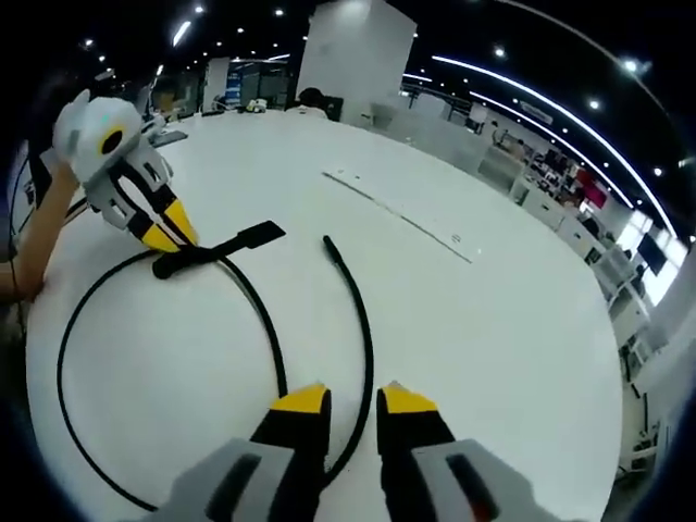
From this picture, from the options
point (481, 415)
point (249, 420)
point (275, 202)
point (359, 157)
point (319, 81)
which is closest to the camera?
point (249, 420)

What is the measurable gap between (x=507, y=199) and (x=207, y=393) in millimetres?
895

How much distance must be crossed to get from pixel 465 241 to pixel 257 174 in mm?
354

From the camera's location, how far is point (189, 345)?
0.129 m

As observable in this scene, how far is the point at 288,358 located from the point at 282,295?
0.183ft

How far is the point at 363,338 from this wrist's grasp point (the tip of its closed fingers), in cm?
4.0

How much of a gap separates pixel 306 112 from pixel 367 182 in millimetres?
2058

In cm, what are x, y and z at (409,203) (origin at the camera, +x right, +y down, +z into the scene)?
(9.6, -11.9, 35.4)

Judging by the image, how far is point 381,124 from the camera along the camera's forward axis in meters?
2.161

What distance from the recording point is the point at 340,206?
0.301 m

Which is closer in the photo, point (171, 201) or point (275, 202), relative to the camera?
point (171, 201)

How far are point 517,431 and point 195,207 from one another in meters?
0.432

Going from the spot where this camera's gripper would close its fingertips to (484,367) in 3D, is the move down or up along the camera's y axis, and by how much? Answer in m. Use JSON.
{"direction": "down", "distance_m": 0.023}

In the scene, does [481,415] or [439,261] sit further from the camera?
[439,261]

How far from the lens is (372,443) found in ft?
0.369

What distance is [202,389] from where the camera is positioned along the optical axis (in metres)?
0.111

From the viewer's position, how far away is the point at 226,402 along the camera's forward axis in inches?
4.35

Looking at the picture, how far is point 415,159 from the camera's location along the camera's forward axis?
0.642m

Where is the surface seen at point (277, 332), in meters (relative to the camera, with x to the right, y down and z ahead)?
(-0.052, 0.040, 0.155)

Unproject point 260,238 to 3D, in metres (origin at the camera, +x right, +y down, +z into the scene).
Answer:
(-0.094, -0.039, 0.222)

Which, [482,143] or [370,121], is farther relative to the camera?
[370,121]

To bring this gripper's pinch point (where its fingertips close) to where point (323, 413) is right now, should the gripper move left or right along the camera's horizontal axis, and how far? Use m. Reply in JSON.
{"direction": "left", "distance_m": 0.022}

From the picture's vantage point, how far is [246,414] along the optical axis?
109 mm

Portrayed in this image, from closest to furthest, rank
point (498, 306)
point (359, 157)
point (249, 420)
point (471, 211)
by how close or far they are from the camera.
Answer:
1. point (249, 420)
2. point (498, 306)
3. point (471, 211)
4. point (359, 157)

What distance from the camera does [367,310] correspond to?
0.609 ft

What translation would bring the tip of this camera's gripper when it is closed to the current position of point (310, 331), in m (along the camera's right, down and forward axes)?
(-0.041, -0.015, 0.035)

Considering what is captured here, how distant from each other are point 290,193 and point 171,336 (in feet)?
0.812
